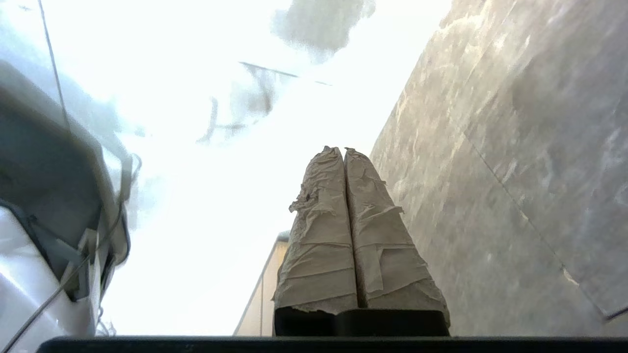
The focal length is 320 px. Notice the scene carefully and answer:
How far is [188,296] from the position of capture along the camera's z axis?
980 millimetres

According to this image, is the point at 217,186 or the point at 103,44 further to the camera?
the point at 217,186

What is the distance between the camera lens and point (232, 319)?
43.43 inches

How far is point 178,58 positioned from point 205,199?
1.065 feet

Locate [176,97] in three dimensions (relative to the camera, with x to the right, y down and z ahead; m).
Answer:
(-0.249, -0.144, 0.567)

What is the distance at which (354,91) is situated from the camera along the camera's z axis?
0.59m

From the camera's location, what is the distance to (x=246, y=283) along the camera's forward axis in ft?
3.15

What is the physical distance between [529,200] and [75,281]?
0.68m

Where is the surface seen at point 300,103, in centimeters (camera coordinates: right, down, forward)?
(-2.7, -13.8, 59.4)

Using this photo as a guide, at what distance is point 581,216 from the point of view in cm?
25.3

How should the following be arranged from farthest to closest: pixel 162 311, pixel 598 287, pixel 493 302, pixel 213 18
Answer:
pixel 162 311
pixel 213 18
pixel 493 302
pixel 598 287

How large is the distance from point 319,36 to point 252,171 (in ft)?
1.03

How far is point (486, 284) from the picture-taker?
0.33m

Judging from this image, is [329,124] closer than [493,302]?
No

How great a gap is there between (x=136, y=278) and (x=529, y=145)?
98.3cm

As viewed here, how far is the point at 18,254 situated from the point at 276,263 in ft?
1.68

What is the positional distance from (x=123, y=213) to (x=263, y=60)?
1.646 ft

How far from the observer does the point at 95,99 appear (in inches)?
21.91

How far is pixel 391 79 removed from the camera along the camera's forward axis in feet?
1.89

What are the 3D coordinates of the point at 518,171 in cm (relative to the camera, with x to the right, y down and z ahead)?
(20.5, -0.6, 31.6)

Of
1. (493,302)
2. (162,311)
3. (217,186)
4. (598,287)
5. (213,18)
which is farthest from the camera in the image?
(162,311)

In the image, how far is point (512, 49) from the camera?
1.137 feet
